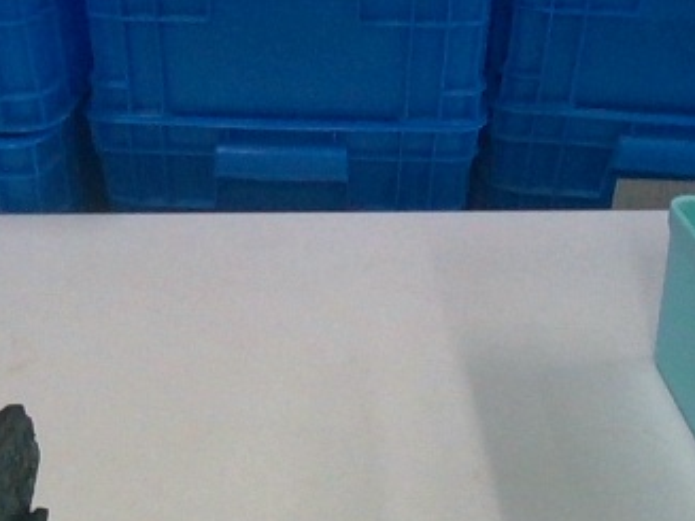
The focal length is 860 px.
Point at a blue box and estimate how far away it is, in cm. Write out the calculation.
Pixel: (160, 164)
Edges: (101, 160), (469, 170)
Size in pixels = √((469 − 101)² + (170 − 160)²) = 368 px
Actual size ≈ 28.8 cm
Distance = focal length × actual size ÷ size in pixels = 860 × 28.8 ÷ 368 = 67.3 cm
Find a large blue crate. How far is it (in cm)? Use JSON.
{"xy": [334, 9], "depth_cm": 60.7}
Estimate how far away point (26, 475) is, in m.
0.096
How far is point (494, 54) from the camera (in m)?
0.683
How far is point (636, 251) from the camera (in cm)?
59.0
